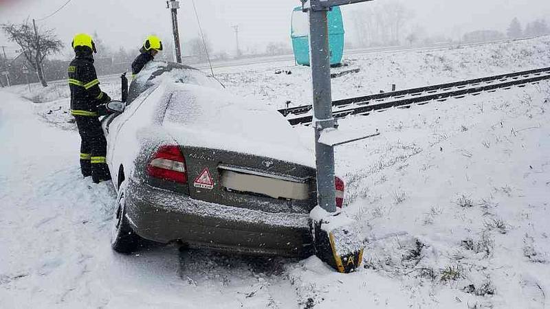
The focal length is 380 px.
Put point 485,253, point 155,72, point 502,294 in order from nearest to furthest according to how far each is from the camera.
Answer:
point 502,294, point 485,253, point 155,72

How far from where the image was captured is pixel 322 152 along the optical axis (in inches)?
107

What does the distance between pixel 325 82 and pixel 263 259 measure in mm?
1525

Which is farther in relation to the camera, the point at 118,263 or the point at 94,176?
the point at 94,176

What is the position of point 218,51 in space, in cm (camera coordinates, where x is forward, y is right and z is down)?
(5278, -795, -1442)

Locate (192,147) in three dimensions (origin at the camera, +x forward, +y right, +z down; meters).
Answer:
(2.54, -0.56, -0.04)

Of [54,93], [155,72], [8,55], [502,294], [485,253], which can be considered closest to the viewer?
[502,294]

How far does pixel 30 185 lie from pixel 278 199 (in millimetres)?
3994

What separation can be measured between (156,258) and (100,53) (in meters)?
58.1

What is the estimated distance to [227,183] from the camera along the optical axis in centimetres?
259

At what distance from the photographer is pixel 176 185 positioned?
2.52 metres

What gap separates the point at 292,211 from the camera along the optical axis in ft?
9.20

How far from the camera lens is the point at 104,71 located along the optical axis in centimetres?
4403

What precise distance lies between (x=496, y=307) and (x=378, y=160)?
14.0ft

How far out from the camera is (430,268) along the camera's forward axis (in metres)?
2.69

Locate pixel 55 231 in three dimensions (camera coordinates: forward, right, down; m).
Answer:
(3.55, -2.07, 0.73)

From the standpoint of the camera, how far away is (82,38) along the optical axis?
4957 millimetres

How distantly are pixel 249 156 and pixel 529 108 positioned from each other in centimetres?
677

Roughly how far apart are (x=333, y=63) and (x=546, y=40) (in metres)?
19.1

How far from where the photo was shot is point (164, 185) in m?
2.52

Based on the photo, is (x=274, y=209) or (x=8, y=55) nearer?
(x=274, y=209)

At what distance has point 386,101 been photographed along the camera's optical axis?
40.6 feet
